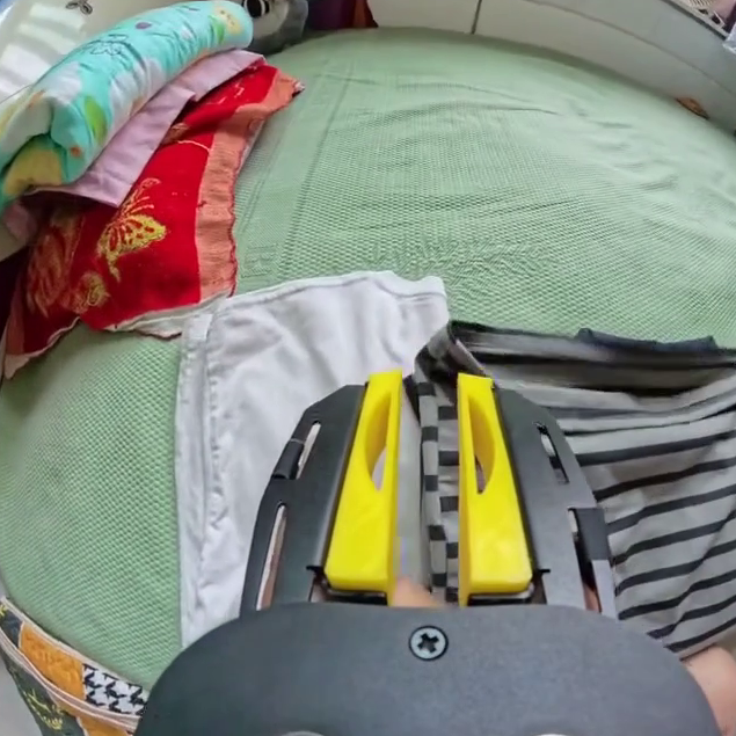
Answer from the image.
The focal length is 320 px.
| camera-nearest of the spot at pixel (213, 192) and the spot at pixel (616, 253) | the spot at pixel (616, 253) |
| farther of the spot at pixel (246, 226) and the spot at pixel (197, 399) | the spot at pixel (246, 226) |
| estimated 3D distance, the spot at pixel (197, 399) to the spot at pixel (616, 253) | 54.1 centimeters |
